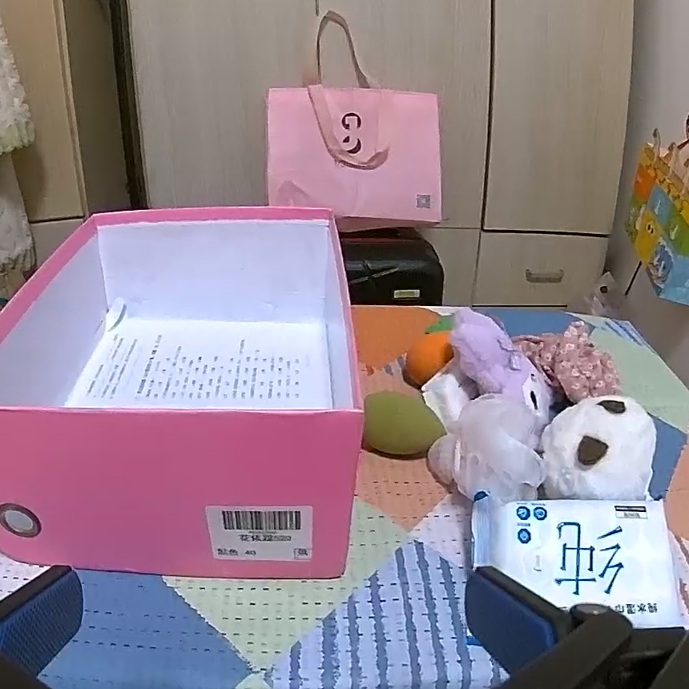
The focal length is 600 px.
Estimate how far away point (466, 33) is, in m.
0.93
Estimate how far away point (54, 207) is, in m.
1.24
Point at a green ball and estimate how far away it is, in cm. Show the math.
Location: (400, 427)
Endpoints: (403, 457), (405, 394)
Size in pixels = sqrt((405 - 403)**2 + (457 - 394)**2) = 63 px
Physical size ~ 4.0 cm
Distance = focal length * physical size / size in pixels = 600 * 4.0 / 63 = 38.1 cm
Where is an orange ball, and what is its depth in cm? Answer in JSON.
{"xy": [427, 358], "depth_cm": 43.3}
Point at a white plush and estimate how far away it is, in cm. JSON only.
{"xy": [601, 445], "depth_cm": 30.3}
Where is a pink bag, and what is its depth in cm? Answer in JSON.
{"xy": [351, 152], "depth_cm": 98.5}
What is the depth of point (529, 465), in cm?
31.1
